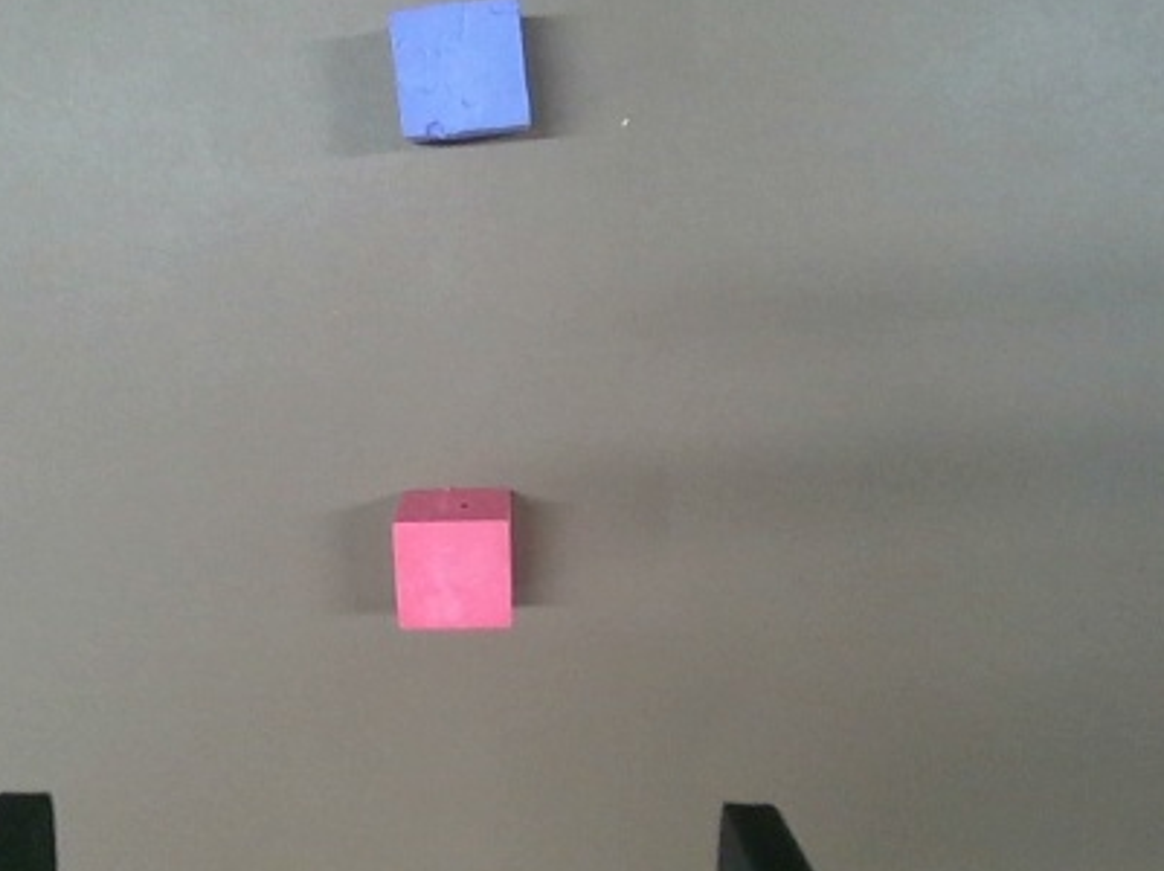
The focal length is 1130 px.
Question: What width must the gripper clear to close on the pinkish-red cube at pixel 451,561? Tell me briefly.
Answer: Just about 6.3 centimetres.

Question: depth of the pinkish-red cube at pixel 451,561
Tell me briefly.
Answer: I'd estimate 58.3 centimetres.

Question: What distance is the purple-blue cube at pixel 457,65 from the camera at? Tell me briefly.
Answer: It's 52.5 centimetres away.

